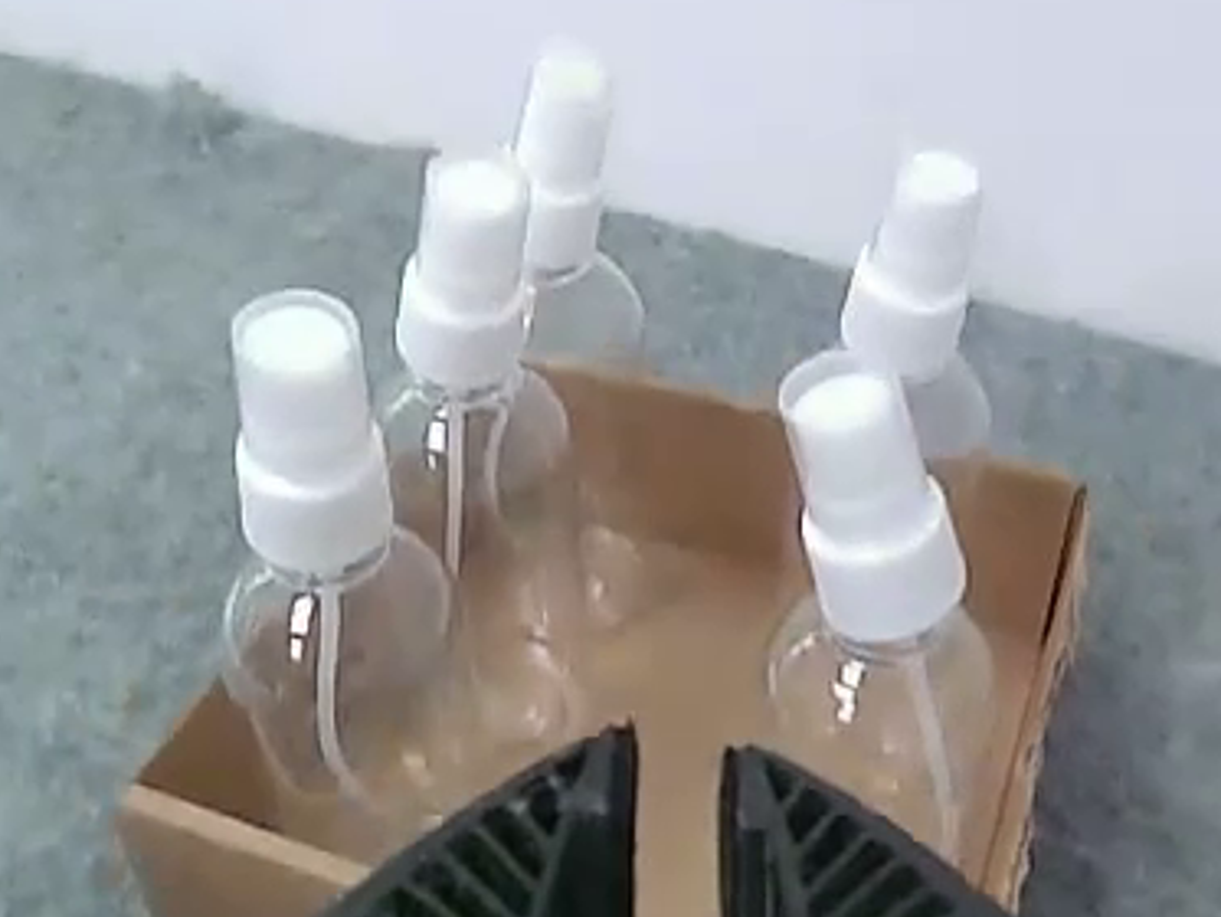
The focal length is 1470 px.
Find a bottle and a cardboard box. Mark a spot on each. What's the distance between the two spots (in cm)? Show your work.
Bottle: pixel (338, 607), depth ≈ 25.6 cm
Cardboard box: pixel (685, 466), depth ≈ 39.8 cm
Difference across the image ≈ 5.6 cm
Depth difference = 39.8 - 25.6 = 14.2 cm
Distance = √(difference across the image² + depth difference²) = √(5.6² + 14.2²) = 15.3 cm
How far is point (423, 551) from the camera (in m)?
0.270
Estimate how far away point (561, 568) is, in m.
0.397
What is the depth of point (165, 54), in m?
0.620
